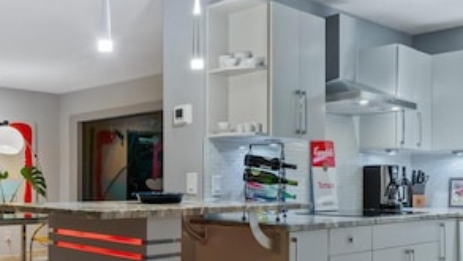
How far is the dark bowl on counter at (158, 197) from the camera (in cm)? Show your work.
Opposite edges: (135, 196), (182, 198)
Actual size: about 22.0 cm
Size in the image = sqrt((182 - 135)^2 + (198 - 196)^2) = 47 px
Focal length: about 560 px
Distance = focal length * actual size / size in the image = 560 * 22.0 / 47 = 262.1 cm
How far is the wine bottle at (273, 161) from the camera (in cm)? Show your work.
Opposite edges: (244, 159), (297, 166)
Actual size: about 34.9 cm
Size in the image = sqrt((297 - 244)^2 + (166 - 159)^2) = 53 px
Distance = focal length * actual size / size in the image = 560 * 34.9 / 53 = 368.8 cm
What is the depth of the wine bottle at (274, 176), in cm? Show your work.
Opposite edges: (242, 175), (298, 180)
Actual size: about 36.1 cm
Size in the image = sqrt((298 - 242)^2 + (180 - 175)^2) = 56 px
Distance = focal length * actual size / size in the image = 560 * 36.1 / 56 = 361.0 cm
